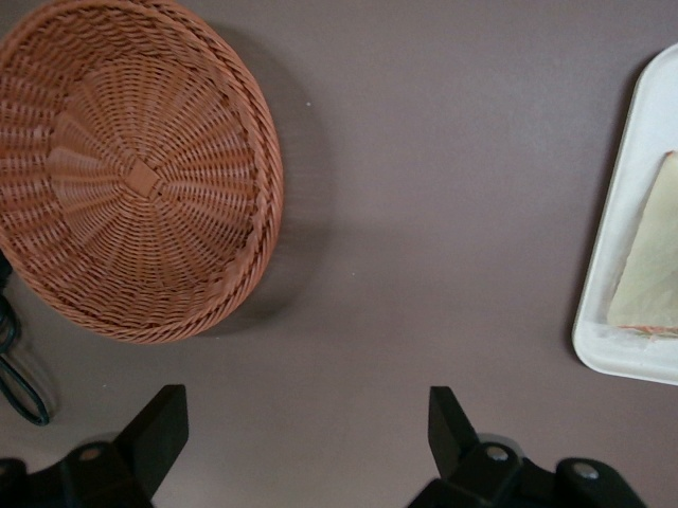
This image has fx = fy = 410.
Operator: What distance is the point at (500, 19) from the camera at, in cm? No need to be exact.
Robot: 32
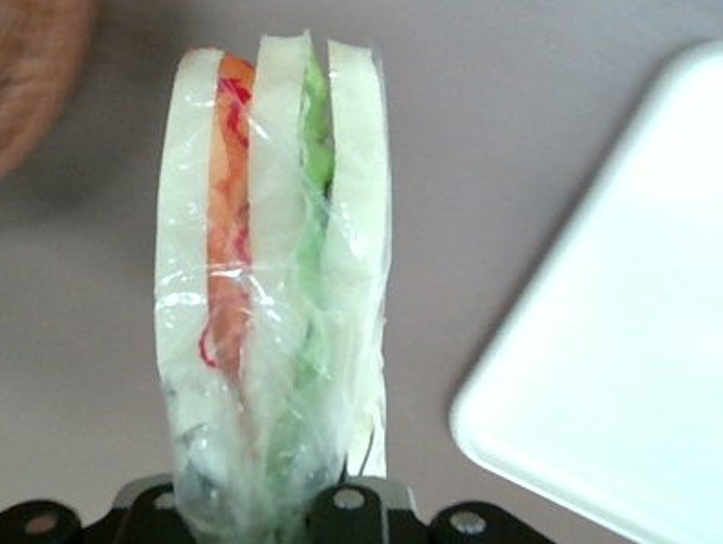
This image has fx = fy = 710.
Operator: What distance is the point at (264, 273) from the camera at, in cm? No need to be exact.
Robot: 12
